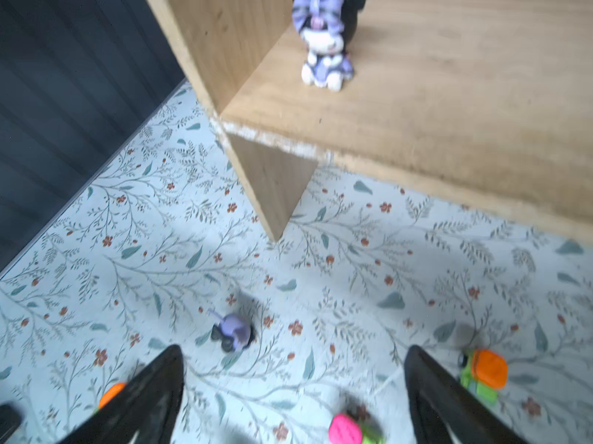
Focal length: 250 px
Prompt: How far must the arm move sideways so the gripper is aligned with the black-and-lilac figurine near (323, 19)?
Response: 18 millimetres to the right

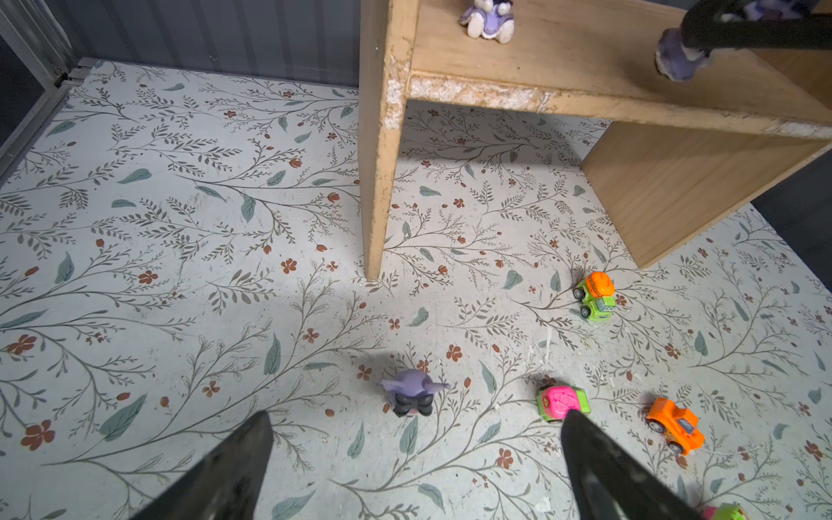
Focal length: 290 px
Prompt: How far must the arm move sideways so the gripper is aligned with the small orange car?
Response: 257 millimetres to the right

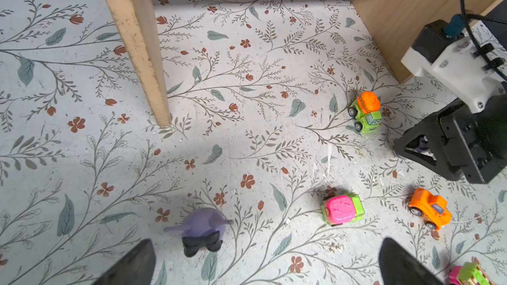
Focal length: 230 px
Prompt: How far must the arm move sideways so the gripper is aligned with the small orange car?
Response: 198 millimetres to the right

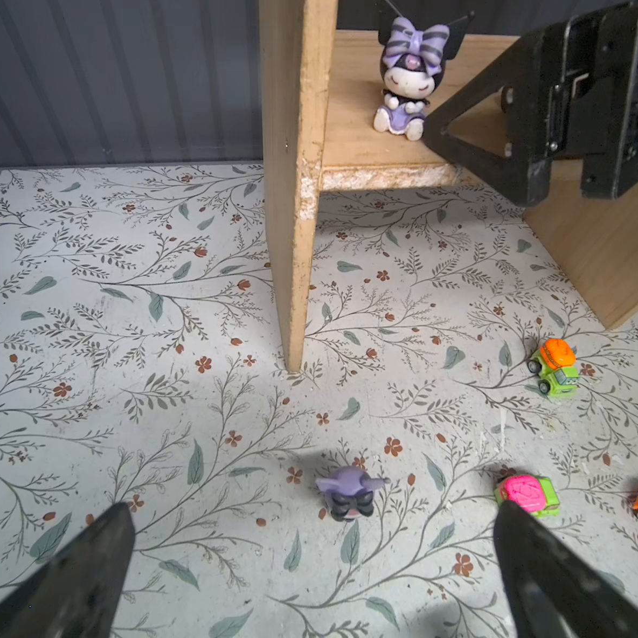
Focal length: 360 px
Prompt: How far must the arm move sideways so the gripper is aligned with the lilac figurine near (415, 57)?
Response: 57 millimetres to the right

